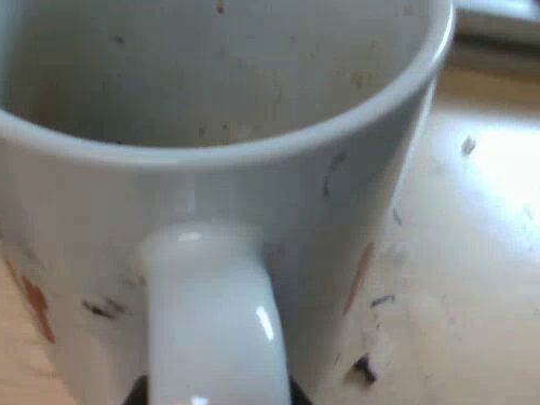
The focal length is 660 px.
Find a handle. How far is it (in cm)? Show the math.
Position in the image: (219, 393)
Edges: (149, 375), (286, 369)
Span in pixels = sqrt((286 - 149)^2 + (375 - 369)^2) = 137 px
Real span ≈ 1.7 cm
Distance from the camera = focal length * real span / span in pixels = 660 * 1.7 / 137 = 8.2 cm
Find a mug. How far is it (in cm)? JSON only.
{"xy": [184, 166], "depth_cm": 8.4}
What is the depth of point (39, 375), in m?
0.213
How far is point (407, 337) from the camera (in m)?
0.236
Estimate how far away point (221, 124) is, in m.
0.168
